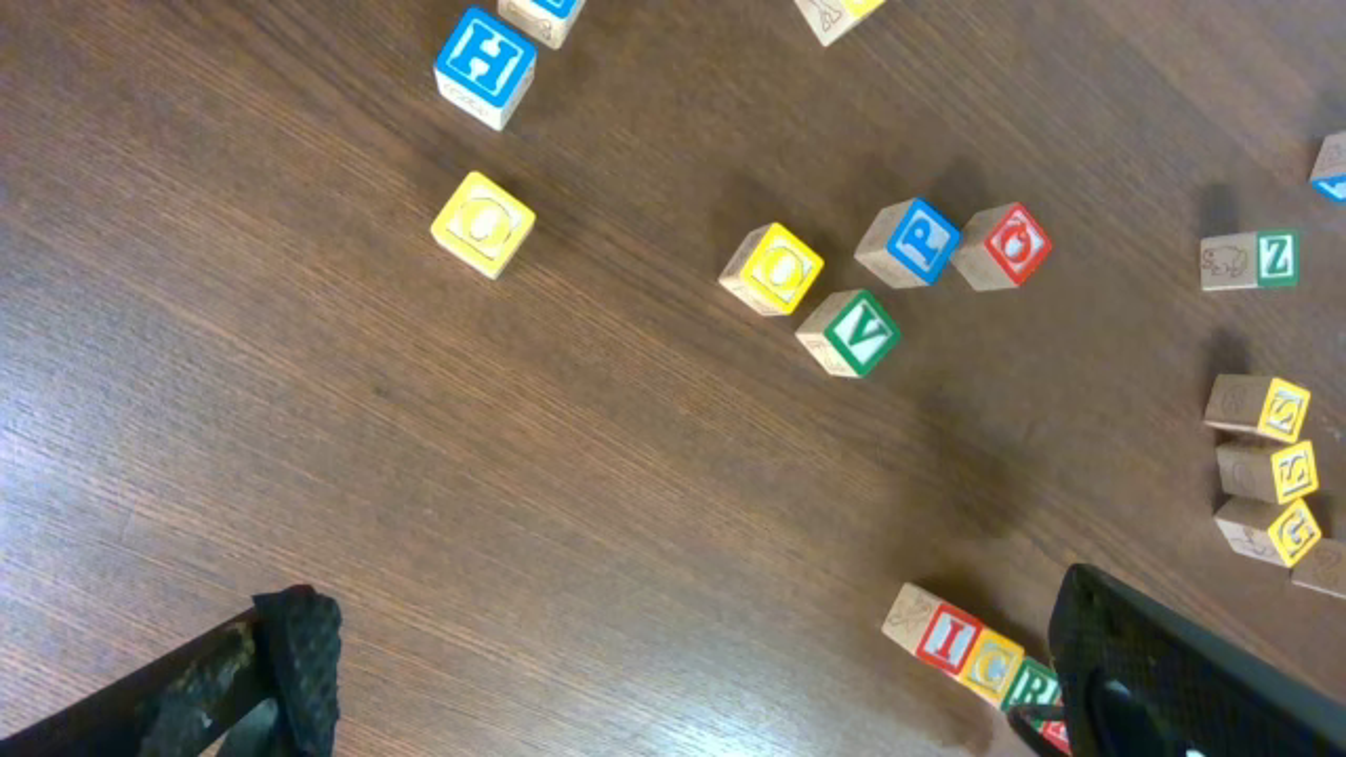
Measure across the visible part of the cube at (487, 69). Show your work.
Actual size ~ 3.4 cm
Endpoints: (446, 43), (525, 92)
Apparent size = sqrt((525 - 446)**2 + (92 - 43)**2) = 93 px
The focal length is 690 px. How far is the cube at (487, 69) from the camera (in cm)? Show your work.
Depth = focal length * actual size / apparent size = 690 * 3.4 / 93 = 25.2 cm
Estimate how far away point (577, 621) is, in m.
0.319
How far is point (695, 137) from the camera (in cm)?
31.9
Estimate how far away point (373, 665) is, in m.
0.298
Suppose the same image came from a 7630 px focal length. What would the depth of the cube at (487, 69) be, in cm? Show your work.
Depth = focal length * actual size / apparent size = 7630 * 3.4 / 93 = 278.9 cm
